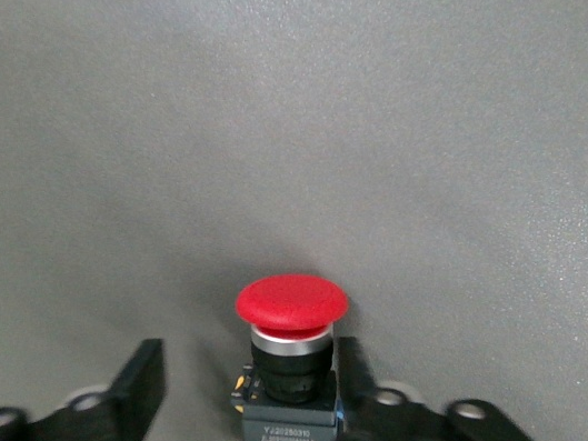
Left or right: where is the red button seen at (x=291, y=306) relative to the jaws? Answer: Right.
